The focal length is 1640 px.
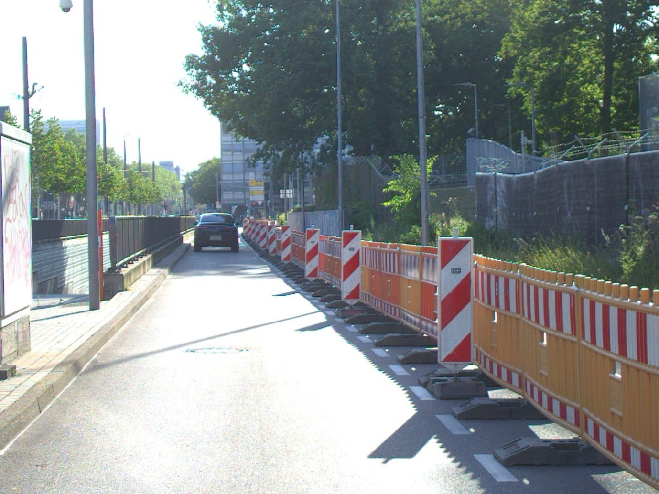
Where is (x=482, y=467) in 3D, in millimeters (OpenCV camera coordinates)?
(931, 1329, 9990)

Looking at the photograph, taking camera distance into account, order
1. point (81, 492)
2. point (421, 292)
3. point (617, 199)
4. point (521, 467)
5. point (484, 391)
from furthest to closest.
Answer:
point (617, 199), point (421, 292), point (484, 391), point (521, 467), point (81, 492)

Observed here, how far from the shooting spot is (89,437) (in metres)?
11.2

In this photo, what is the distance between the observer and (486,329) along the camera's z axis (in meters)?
13.5

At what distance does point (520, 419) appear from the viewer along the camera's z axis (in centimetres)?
1185

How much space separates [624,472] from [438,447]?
1.66 m

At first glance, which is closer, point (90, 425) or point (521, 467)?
point (521, 467)

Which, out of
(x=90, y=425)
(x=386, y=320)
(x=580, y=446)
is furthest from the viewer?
(x=386, y=320)

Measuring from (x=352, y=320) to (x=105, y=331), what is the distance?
5.56 m

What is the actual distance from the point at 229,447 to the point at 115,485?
1578 mm

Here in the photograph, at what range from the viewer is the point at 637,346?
859 centimetres

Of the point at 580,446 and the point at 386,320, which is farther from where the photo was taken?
the point at 386,320

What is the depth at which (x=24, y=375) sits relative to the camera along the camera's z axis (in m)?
13.5

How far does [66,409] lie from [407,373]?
406cm

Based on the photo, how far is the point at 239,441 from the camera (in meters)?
11.1

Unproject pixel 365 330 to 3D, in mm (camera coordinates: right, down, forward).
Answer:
(478, 1099, 21755)

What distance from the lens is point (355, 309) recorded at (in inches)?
1067

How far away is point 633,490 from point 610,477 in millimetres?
496

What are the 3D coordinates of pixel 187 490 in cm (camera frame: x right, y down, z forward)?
(-79, 135, 913)

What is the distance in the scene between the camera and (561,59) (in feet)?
228

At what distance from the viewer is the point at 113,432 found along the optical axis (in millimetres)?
11487

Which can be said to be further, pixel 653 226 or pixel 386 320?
pixel 653 226

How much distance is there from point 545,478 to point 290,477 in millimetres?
1496
